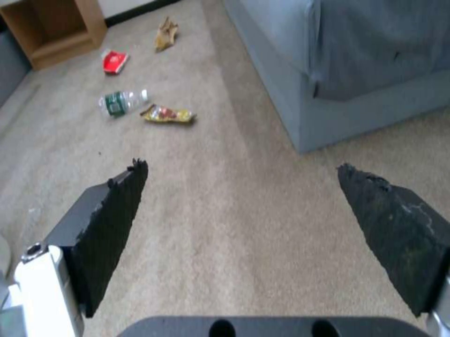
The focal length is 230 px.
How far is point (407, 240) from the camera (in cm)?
8.1
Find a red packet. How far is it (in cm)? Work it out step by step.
Pixel: (114, 60)
Edge pixels: (103, 60), (124, 65)
Span in the image = sqrt((124 - 103)^2 + (65 - 60)^2) = 22 px
Real span: about 10.3 cm
Depth = focal length * real span / span in the image = 230 * 10.3 / 22 = 107.7 cm
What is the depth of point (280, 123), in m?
0.635
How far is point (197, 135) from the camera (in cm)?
68.4
